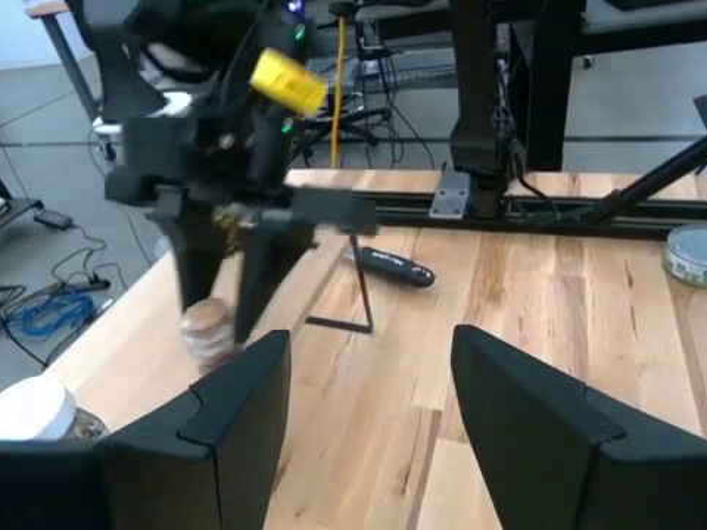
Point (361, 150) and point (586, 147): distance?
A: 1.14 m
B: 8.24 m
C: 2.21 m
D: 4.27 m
A
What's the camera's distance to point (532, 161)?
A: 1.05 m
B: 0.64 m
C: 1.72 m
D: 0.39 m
A
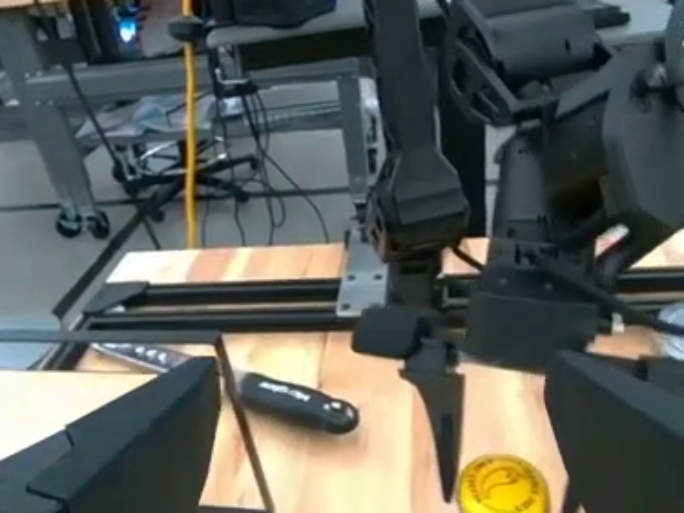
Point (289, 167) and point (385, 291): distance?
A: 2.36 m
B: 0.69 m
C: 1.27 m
A
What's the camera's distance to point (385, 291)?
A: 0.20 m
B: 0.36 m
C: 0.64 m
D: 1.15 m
C
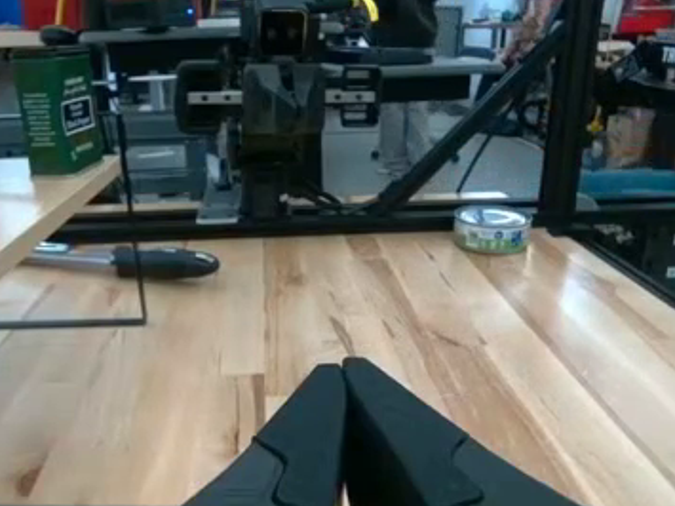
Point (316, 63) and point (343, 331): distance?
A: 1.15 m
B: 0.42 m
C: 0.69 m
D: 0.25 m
D
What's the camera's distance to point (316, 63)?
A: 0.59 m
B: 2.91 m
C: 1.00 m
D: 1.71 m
A
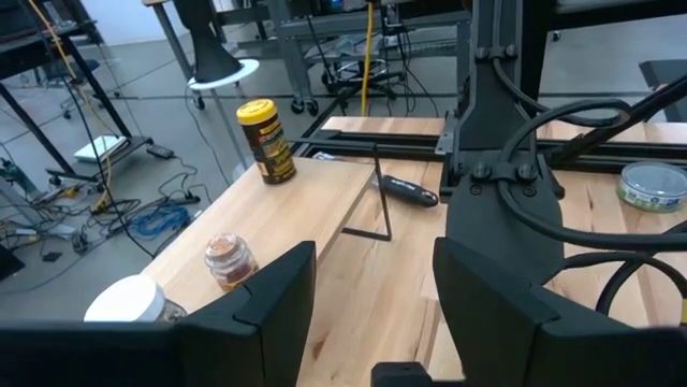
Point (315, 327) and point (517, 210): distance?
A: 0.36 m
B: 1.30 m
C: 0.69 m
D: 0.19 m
A
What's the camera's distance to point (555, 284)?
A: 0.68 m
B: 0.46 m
B
